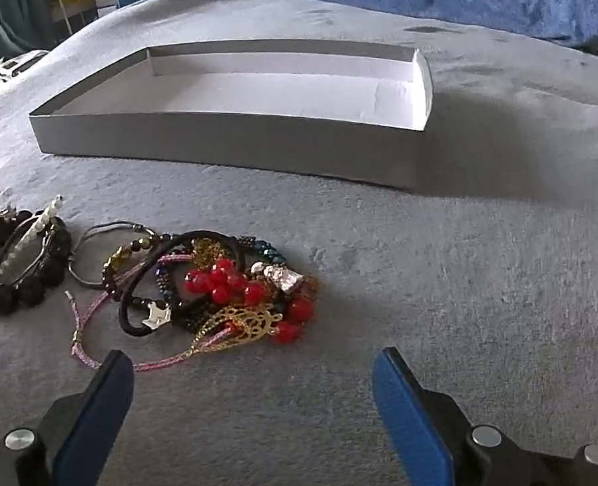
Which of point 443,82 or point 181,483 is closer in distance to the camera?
point 181,483

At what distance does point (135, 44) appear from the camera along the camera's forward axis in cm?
56.5

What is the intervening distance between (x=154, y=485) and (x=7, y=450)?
63 mm

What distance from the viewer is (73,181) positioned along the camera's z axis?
0.252 m

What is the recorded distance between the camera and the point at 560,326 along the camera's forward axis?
152 millimetres

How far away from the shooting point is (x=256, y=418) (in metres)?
0.126

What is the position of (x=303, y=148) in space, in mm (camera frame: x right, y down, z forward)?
(3, -53, 227)

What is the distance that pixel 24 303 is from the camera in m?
0.161

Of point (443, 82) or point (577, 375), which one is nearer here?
point (577, 375)

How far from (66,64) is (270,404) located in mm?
603

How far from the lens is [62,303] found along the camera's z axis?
0.541 feet

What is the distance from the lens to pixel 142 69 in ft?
1.307

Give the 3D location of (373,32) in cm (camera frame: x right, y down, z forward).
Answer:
(11.8, -31.3, 55.0)

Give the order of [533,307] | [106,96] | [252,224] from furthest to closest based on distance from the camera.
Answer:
[106,96]
[252,224]
[533,307]

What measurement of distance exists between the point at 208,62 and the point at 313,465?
39.5cm

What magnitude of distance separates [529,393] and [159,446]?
0.133 meters

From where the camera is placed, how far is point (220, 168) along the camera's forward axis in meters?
0.250
